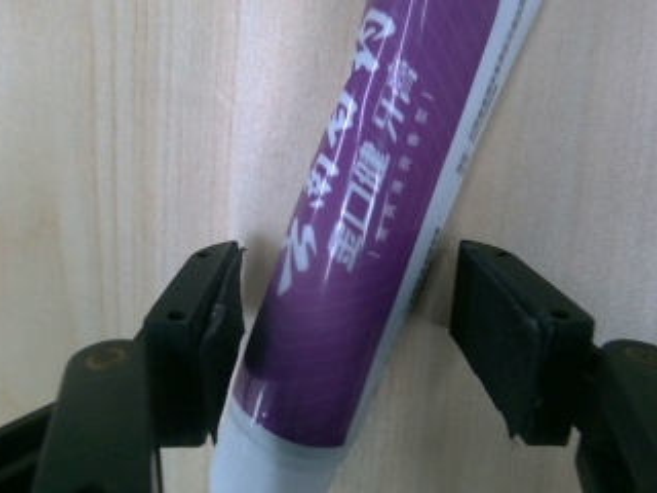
Operator: The spot at (212,268) and the spot at (44,296): how much farther off is the second one in mm? Roughly is fine. Leave out the unit.
Robot: 41
Operator: Depth reading at the spot at (327,438) in mm? Roughly is fine. Leave out the unit.
Robot: 99
Operator: If I'm looking through this camera, how far away is the tube at (364,255) in mm? Roughly is fine. Leave out the unit.
Robot: 92
Operator: Estimate depth: the spot at (163,278). Answer in mm. Roughly is fine. Leave out the unit.
Robot: 121
Operator: Check if the spot at (403,122) is closer to camera than the spot at (288,177). True or false?
Robot: true
